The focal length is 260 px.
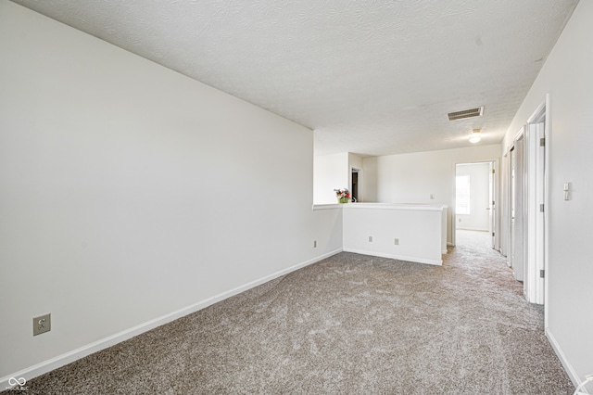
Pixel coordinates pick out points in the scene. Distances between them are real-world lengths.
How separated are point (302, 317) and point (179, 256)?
1315 mm

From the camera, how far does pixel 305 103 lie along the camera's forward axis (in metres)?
3.28

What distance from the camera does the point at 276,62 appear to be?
2.30 meters

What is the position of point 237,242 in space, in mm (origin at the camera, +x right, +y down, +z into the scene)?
(-698, 533, 3059)

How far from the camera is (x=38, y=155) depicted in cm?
170

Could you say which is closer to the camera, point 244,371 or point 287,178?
point 244,371

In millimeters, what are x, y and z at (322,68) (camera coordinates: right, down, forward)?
(245, -1198, 2389)

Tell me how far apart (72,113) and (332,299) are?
2.84 meters

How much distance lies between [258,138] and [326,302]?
217 cm

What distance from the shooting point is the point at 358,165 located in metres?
7.07

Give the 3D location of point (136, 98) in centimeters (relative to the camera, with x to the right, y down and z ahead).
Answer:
(-135, -84, 218)

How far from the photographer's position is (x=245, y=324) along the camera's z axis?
2.33m

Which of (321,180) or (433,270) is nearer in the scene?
(433,270)

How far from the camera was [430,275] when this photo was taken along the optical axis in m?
3.70

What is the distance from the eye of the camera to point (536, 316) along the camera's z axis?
244cm

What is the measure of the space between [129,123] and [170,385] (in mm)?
1947

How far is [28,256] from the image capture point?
167 centimetres

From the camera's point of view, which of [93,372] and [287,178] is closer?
[93,372]

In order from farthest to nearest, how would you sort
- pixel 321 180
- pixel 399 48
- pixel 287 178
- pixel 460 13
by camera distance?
pixel 321 180, pixel 287 178, pixel 399 48, pixel 460 13

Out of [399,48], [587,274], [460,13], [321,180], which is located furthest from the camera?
[321,180]

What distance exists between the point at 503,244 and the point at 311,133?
14.3ft

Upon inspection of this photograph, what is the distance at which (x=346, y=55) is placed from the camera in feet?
7.09

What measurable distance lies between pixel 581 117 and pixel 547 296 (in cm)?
141
